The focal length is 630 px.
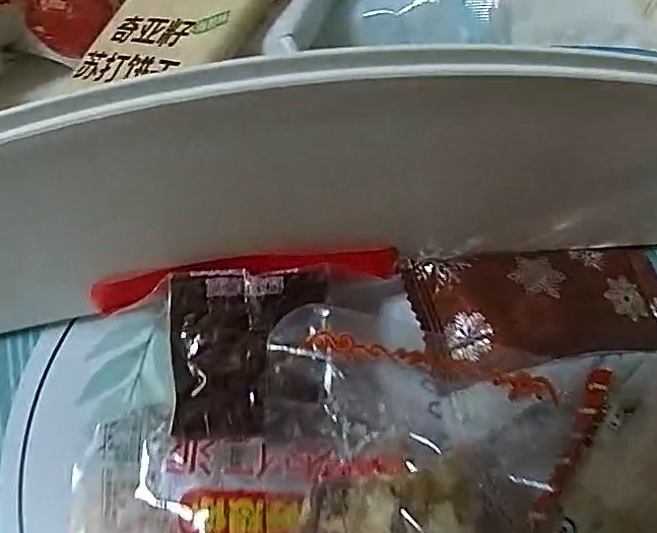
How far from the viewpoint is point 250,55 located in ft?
0.555

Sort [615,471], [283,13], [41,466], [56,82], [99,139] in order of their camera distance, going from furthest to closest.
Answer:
[56,82] > [283,13] > [41,466] > [615,471] > [99,139]

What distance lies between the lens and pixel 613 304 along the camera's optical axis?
0.538 ft

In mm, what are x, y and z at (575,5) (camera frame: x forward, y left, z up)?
(170, -71, 84)

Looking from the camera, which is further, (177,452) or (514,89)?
(177,452)

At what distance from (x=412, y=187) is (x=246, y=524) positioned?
84mm

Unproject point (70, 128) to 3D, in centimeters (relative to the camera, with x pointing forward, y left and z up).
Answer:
(9.5, 4.2, 2.4)

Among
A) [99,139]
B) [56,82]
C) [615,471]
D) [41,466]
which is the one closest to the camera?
[99,139]

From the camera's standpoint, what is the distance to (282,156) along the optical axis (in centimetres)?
11.7

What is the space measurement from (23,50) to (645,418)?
0.221 metres

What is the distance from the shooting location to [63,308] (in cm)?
15.8

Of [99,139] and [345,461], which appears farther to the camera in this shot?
[345,461]

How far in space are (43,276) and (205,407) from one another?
0.168 ft

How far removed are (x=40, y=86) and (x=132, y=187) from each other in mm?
130

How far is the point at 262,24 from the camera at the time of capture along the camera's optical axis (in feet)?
0.565

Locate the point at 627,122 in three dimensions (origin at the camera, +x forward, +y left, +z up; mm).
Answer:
(116, -59, 32)

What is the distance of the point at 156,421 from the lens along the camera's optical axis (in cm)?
14.2

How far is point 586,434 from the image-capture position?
0.456 ft

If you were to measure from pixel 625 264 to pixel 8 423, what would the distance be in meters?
0.185

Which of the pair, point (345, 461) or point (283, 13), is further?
point (283, 13)

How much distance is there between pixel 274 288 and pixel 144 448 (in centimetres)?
4.9

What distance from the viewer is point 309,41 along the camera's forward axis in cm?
18.0

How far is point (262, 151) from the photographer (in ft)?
0.373
